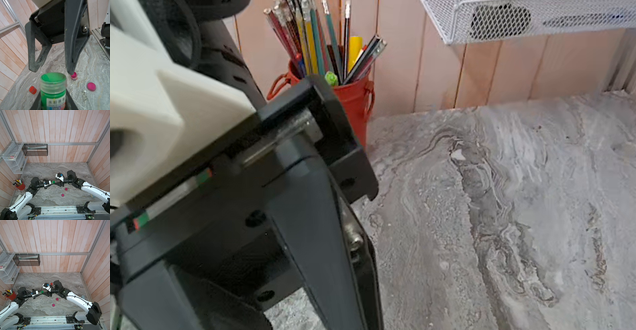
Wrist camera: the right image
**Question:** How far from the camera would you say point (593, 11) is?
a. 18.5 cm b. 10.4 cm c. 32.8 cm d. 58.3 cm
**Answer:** d.

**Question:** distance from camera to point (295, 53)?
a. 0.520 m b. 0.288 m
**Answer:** a.

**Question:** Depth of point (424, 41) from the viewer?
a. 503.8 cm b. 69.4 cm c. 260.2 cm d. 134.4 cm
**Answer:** b.

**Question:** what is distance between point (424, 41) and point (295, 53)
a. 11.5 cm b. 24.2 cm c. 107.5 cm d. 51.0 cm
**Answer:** b.

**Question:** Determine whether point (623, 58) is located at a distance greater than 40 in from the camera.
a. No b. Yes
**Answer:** a.

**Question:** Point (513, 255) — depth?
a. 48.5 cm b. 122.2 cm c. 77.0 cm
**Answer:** a.

